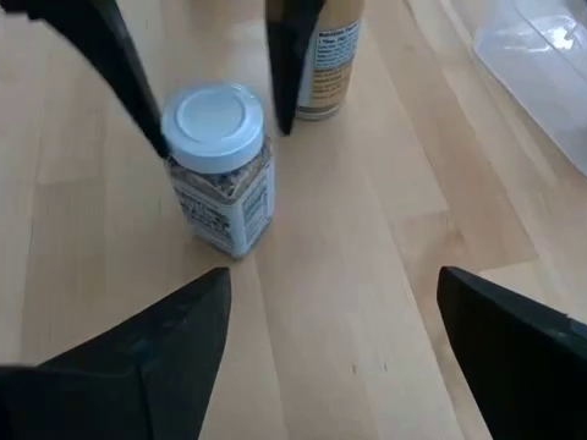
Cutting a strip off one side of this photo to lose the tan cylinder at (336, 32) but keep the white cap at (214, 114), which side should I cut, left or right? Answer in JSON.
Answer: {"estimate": "right"}
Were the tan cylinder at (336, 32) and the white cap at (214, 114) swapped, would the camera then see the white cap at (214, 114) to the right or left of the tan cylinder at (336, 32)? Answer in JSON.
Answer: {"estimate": "right"}
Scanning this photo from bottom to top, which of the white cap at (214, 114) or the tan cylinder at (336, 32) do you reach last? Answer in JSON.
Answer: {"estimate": "the tan cylinder"}
